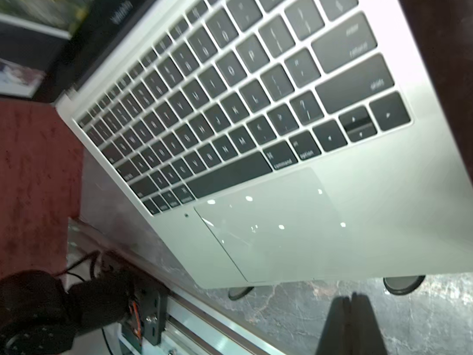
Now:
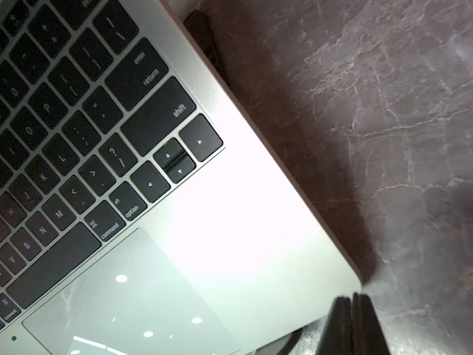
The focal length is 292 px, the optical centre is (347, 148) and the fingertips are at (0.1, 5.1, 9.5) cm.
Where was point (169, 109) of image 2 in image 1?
[367, 81]
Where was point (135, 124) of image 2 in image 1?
[330, 86]
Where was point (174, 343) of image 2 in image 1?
[314, 253]
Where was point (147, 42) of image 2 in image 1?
[363, 16]
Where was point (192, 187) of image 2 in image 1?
[367, 148]
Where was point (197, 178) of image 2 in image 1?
[375, 143]
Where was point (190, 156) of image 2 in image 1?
[374, 124]
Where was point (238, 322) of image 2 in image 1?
[370, 258]
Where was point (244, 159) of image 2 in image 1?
[425, 138]
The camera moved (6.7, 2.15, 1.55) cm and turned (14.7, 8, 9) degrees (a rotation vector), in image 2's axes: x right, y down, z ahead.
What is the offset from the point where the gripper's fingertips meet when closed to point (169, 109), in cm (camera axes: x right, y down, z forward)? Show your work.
Match in image 1: (367, 81)
Lens distortion: small
Without the rotation = (367, 81) rotated by (-14.7, -8, -9) degrees = (321, 158)
Parallax in x = 321 − 169 = 152 px
Pixels from centre = 321 − 347 = -26 px
Depth = (focal length × move right − pixels from centre × move ahead) / parallax = (292 × 6.7 − (-26) × 1.55) / 152 = (1956.4 − (-40.3)) / 152 = 1996.7 / 152 = 13.1 cm
Right of the camera ≈ -7.9 cm
Down from the camera ≈ -1.6 cm
Offset = (right, down, depth) − fingertips = (-7.9, -1.6, 13.1) − (0.1, 5.1, 9.5) = (-8.0, -6.7, 3.6) cm
Between the fingers? no
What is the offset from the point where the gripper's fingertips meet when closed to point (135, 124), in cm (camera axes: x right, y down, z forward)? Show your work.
Match in image 1: (330, 86)
Lens distortion: small
Without the rotation = (330, 86) rotated by (-14.7, -8, -9) degrees = (285, 168)
Parallax in x = 285 − 135 = 150 px
Pixels from centre = 285 − 347 = -62 px
Depth = (focal length × move right − pixels from centre × move ahead) / parallax = (292 × 6.7 − (-62) × 1.55) / 150 = (1956.4 − (-96.1)) / 150 = 2052.5 / 150 = 13.7 cm
Right of the camera = (x − centre x) × depth / focal length = (135 − 347) × 13.7 / 292 = -9.9 cm
Down from the camera = (y − centre y) × depth / focal length = (124 − 148) × 13.7 / 292 = -1.1 cm
Offset = (right, down, depth) − fingertips = (-9.9, -1.1, 13.7) − (0.1, 5.1, 9.5) = (-10.0, -6.2, 4.2) cm
Between the fingers? no
